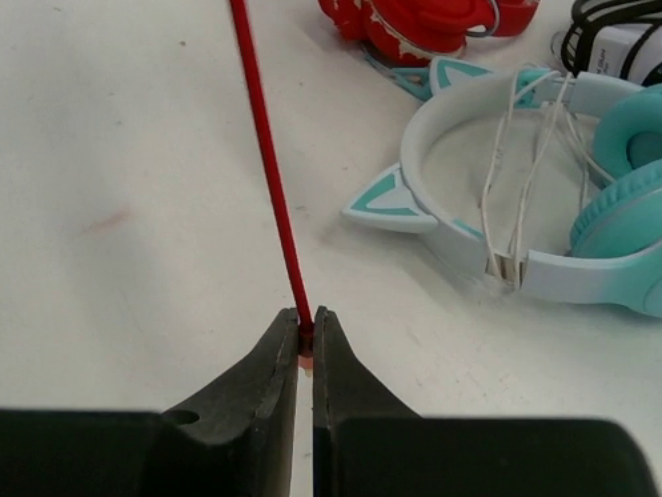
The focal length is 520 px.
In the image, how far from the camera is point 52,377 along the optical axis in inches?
9.28

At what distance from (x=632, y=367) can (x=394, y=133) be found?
203 millimetres

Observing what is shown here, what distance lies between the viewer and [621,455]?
0.111ft

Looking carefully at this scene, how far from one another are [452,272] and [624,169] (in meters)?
0.13

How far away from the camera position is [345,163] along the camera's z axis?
33.9 cm

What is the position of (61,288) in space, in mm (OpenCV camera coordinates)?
(-139, 21, 266)

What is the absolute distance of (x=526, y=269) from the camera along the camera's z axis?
25.1cm

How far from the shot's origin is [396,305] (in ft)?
0.89

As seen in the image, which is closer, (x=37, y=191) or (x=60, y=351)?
(x=60, y=351)

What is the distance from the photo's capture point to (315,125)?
0.36 m

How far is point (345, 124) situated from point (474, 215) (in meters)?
0.11

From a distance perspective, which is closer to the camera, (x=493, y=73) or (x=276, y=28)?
(x=493, y=73)

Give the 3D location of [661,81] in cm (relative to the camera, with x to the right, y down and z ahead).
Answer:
(20.5, -10.3, 32.4)

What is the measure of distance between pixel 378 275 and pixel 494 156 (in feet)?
0.40

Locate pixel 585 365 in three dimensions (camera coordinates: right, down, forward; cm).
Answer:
(12.7, 5.8, 25.7)

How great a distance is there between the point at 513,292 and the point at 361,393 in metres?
0.22

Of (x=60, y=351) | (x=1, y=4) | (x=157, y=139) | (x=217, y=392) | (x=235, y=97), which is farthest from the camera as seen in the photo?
(x=1, y=4)

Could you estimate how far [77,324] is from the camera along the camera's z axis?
0.833ft

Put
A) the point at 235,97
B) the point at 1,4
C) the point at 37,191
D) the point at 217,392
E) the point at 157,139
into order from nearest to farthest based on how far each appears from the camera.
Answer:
the point at 217,392, the point at 37,191, the point at 157,139, the point at 235,97, the point at 1,4

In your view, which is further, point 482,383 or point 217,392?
point 482,383

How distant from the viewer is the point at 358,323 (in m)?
0.26

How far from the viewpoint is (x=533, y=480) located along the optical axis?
1.28 inches

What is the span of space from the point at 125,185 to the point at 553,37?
14.16 inches
